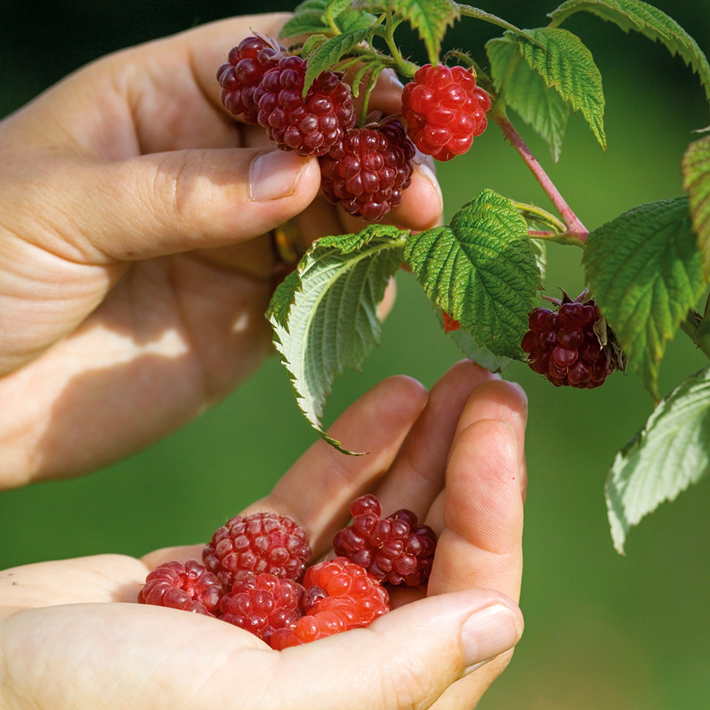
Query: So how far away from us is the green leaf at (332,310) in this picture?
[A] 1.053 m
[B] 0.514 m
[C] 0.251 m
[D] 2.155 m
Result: [C]
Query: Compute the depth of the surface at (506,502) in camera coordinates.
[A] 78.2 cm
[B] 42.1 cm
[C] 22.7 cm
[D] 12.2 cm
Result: [C]
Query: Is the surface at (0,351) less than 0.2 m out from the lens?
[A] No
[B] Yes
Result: [A]
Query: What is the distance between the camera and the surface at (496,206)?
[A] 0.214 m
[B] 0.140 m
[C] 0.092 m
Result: [A]
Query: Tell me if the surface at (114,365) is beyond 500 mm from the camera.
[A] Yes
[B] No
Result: [B]
